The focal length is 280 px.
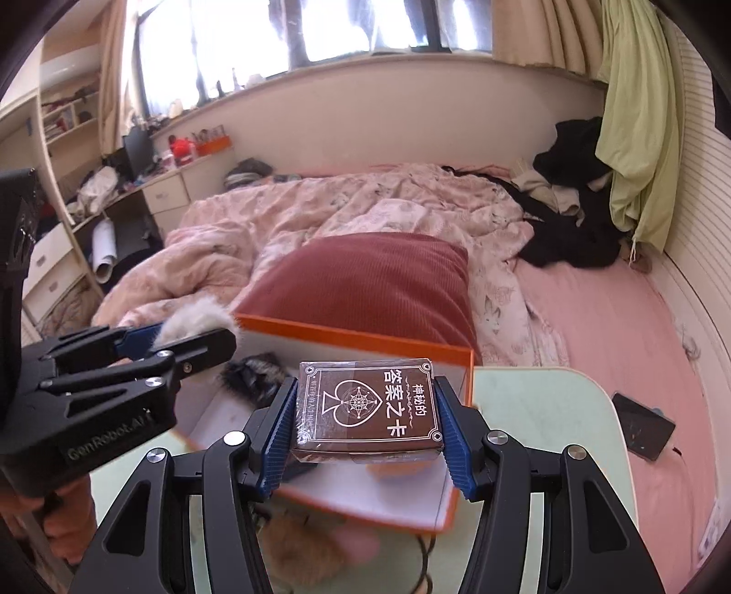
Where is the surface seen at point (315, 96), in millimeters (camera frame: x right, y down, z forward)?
(-230, -988, 1008)

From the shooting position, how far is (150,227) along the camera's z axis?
1262 millimetres

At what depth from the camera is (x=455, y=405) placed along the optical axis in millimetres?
90

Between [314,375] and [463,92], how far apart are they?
1.258 m

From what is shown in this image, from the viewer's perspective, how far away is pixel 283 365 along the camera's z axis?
10.29 inches

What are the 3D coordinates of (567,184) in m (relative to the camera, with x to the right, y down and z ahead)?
(0.763, -0.479, 0.782)

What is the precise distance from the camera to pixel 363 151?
116.0 cm

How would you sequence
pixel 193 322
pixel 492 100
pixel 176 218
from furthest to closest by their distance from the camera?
pixel 176 218
pixel 492 100
pixel 193 322

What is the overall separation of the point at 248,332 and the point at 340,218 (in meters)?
0.603

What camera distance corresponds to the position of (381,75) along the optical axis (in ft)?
2.908

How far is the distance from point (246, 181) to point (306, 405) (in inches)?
56.08

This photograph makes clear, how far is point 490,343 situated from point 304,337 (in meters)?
0.326

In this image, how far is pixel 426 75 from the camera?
0.841 metres

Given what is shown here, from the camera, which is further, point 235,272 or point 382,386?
point 235,272

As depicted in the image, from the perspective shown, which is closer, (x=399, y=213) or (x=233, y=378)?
(x=233, y=378)

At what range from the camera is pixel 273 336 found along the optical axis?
24.9 centimetres

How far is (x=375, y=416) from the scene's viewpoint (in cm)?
9.6

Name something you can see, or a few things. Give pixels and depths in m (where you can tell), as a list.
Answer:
- brown card box [368, 405]: 0.099 m
- black phone [642, 425]
